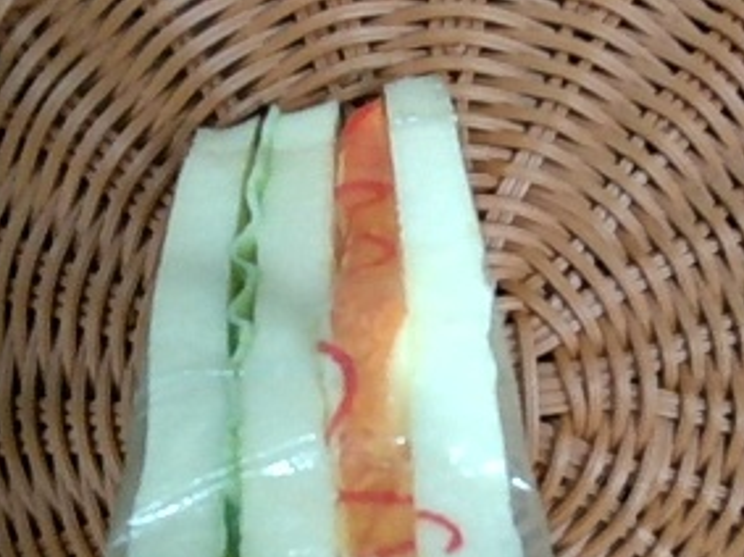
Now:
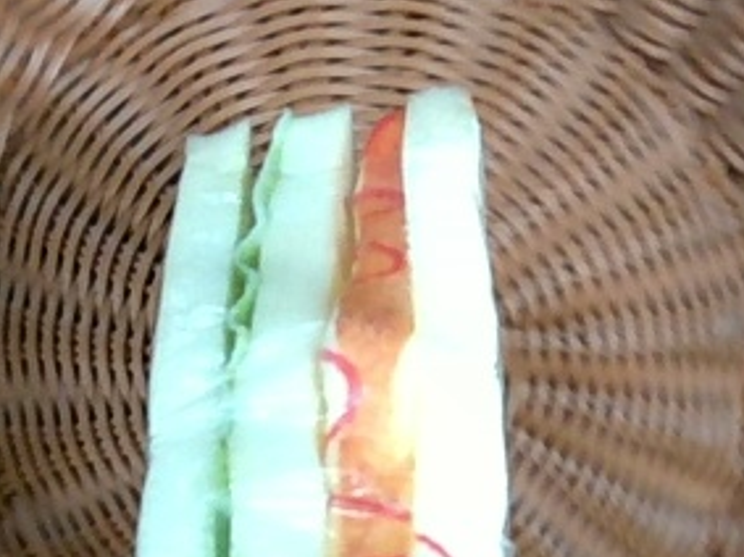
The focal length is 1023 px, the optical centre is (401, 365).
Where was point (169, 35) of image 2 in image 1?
out of view
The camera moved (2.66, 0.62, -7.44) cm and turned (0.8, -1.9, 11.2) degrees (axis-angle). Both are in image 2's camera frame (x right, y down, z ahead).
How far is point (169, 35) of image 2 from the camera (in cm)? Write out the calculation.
Match in image 1: out of view, so can't triangulate
Estimated depth ≈ 26.6 cm
